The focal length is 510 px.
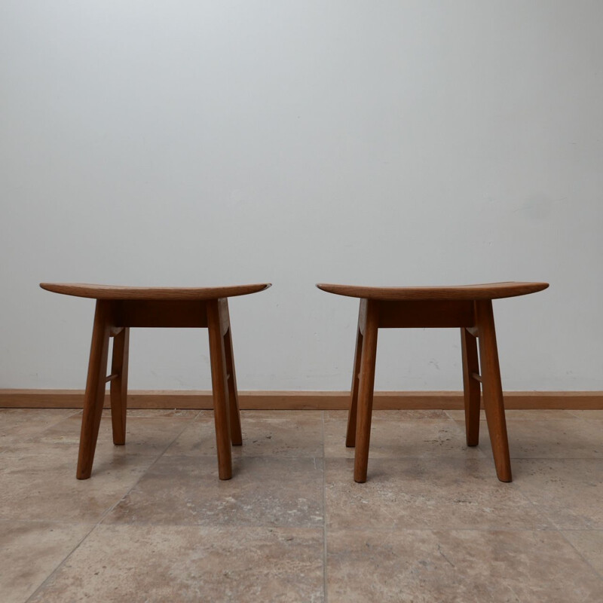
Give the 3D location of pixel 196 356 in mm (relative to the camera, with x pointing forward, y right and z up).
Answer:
(2320, -480, -253)

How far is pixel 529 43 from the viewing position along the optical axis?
224cm

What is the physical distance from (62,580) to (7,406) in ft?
5.39

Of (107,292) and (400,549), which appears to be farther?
(107,292)

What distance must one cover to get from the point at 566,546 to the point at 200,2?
2.40 meters

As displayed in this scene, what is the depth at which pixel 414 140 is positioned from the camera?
88.9 inches

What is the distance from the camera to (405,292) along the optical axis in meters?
1.34

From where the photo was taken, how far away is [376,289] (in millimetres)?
1349

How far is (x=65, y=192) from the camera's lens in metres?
2.31

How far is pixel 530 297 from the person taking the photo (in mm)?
2268

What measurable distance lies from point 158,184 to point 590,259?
197 centimetres

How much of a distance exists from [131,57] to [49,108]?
441 millimetres

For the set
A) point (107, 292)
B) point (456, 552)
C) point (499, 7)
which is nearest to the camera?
point (456, 552)

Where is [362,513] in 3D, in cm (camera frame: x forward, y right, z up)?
(124, 15, -52)

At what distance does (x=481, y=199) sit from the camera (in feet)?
7.41

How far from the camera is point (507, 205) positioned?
2260 millimetres

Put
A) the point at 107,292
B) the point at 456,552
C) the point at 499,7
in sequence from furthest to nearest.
the point at 499,7, the point at 107,292, the point at 456,552

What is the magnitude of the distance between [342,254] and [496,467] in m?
1.12

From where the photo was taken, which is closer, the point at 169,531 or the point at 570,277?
the point at 169,531

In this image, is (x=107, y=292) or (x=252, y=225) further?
(x=252, y=225)

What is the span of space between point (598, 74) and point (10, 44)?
2634 mm

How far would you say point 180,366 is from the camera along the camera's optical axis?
7.64 feet

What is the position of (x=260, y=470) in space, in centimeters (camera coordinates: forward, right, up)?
(154, -12, -51)
